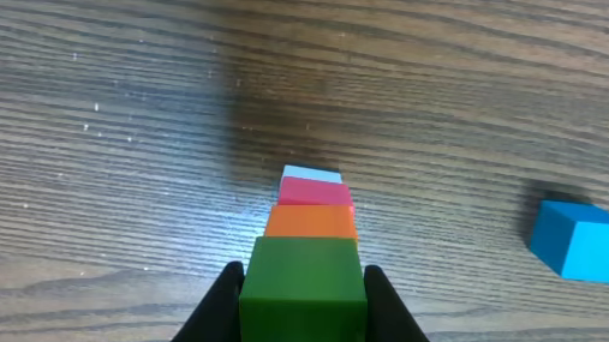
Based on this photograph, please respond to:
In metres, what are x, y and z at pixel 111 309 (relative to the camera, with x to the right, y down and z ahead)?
(-0.099, 0.070, 0.199)

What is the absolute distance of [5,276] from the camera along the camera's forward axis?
0.195 m

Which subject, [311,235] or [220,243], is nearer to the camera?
[311,235]

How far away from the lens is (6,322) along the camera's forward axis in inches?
7.91

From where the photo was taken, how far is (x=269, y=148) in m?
0.179

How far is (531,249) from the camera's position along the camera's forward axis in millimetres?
187

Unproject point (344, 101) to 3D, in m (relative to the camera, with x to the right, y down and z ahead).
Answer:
(0.017, -0.031, 0.174)

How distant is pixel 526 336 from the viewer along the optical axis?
20.1cm

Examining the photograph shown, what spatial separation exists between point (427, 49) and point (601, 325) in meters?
0.165

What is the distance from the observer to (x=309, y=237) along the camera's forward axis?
0.335ft

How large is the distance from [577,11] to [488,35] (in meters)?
0.037

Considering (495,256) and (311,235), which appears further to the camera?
(495,256)

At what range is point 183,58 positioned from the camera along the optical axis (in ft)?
0.556

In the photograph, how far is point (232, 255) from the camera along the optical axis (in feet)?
0.627

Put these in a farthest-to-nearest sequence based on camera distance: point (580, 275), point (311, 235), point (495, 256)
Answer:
point (495, 256) > point (580, 275) > point (311, 235)

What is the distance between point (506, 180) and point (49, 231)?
0.218m

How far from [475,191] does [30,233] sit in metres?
0.214

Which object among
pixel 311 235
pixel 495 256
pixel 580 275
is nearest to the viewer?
pixel 311 235

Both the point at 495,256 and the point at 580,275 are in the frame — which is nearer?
the point at 580,275

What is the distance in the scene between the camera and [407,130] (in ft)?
0.578

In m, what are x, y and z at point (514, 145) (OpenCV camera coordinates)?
(0.094, -0.011, 0.177)

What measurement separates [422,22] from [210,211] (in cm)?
12.7
